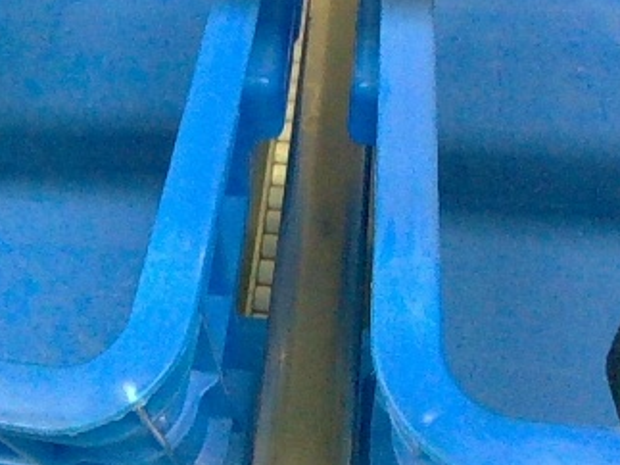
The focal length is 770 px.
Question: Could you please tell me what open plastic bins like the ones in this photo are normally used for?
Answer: They are normally used for storing, sorting or carrying items.

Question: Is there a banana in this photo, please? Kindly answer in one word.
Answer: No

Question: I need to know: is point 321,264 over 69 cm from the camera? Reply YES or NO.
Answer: NO

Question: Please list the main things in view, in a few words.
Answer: Two blue plastic bins, a metallic bar, a pale segmented strip

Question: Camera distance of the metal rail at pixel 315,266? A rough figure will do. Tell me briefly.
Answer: Depth: 34 cm.

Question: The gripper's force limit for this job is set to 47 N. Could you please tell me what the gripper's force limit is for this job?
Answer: The gripper's force limit for this job is 47 N.

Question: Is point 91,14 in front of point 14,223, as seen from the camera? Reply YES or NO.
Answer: NO

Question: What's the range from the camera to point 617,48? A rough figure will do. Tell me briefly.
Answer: Roughly 41 cm.

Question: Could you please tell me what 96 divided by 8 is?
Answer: 96 divided by 8 is 12.

